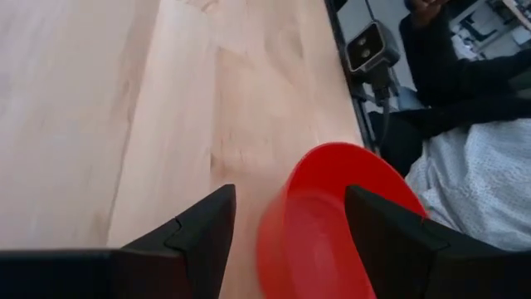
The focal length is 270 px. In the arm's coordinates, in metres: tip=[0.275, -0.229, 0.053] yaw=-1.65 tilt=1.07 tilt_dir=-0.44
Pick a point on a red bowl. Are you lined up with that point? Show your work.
Red bowl: at (309, 262)
Where the gripper would land, going straight down: (226, 238)
Offset right in the picture ≈ 0.058 m
Offset up in the picture ≈ -0.006 m
Picture right, in the arm's axes = (cos(yaw), sin(yaw)) = (cos(-1.65), sin(-1.65)) = (-0.079, -0.997)
Picture up, in the arm's axes = (-sin(yaw), cos(yaw)) = (0.997, -0.079)
Move = offset right * picture right + offset up * picture up = 0.058 * (-0.079, -0.997) + (-0.006) * (0.997, -0.079) = (-0.011, -0.057) m
Goal = tip + move = (0.275, -0.229) + (-0.011, -0.057) = (0.264, -0.286) m
Distance to move = sqrt((-0.011)^2 + (-0.057)^2) = 0.058 m
Lined up (within 0.02 m)? 0.058 >= 0.02, so no
